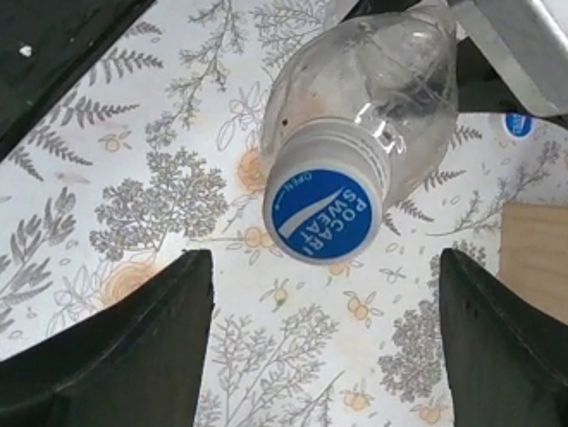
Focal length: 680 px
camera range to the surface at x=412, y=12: 8.9 in.
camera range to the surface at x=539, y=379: 3.1 in.
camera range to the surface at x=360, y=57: 7.8 in.
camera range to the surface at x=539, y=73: 5.6 in.
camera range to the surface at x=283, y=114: 7.9 in.
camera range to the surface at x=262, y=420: 17.3 in.
